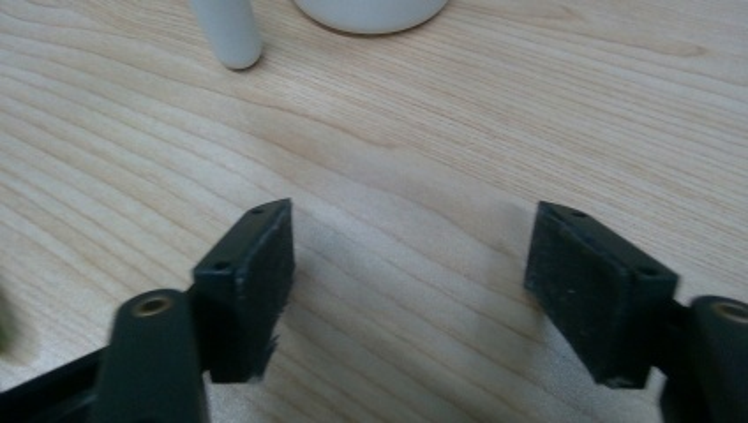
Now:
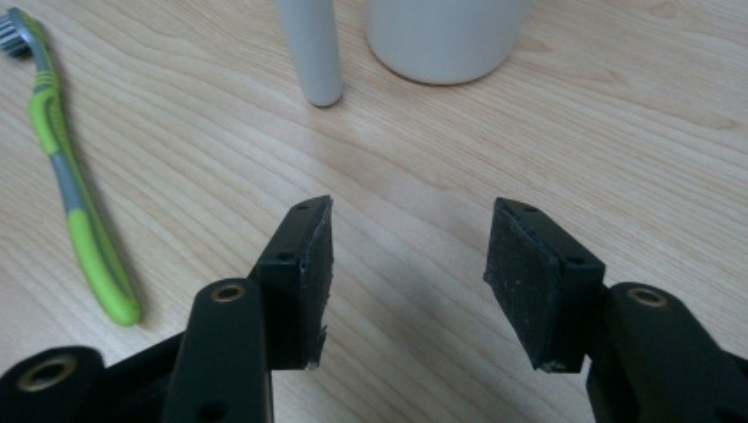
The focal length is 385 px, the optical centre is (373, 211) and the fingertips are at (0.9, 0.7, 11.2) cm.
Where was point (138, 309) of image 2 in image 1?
[2, 336]
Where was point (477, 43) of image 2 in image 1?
out of view
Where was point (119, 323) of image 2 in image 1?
out of view
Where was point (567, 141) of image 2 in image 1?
[526, 83]
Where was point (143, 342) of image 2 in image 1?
[10, 379]
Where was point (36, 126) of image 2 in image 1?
out of view
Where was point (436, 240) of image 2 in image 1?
[387, 207]
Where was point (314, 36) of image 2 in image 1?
out of view
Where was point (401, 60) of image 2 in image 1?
[330, 11]
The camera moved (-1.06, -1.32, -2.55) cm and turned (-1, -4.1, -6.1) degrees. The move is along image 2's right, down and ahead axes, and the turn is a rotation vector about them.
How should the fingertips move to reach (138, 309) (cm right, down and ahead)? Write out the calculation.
Same point in image 1: (2, 336)
Lens distortion: small
Without the rotation = (2, 336) rotated by (1, 4.1, 6.1) degrees = (43, 285)
Shift in x = 43 - 138 = -95 px
Pixels from centre = 43 - 373 = -330 px
Depth = (focal length × move right - pixels from centre × move ahead) / shift = (385 × (-1.06) - (-330) × (-2.55)) / (-95) = (-408.1 - 841.5) / (-95) = -1249.6 / (-95) = 13.2 cm
Right of the camera = (x - centre x) × depth / focal length = (138 - 373) × 13.2 / 385 = -8.1 cm
Down from the camera = (y - centre y) × depth / focal length = (309 - 211) × 13.2 / 385 = 3.4 cm
Offset = (right, down, depth) - fingertips = (-8.1, 3.4, 13.2) - (0.9, 0.7, 11.2) = (-9.0, 2.7, 2.0) cm
Between the fingers? no
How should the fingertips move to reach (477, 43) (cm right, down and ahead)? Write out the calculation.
Same point in image 1: out of view, so can't triangulate
Depth ≈ 15.0 cm
Right of the camera = (x - centre x) × depth / focal length = (477 - 373) × 15.0 / 385 = 4.1 cm
Down from the camera = (y - centre y) × depth / focal length = (43 - 211) × 15.0 / 385 = -6.5 cm
Offset = (right, down, depth) - fingertips = (4.1, -6.5, 15.0) - (0.9, 0.7, 11.2) = (3.2, -7.2, 3.8) cm
Between the fingers? no
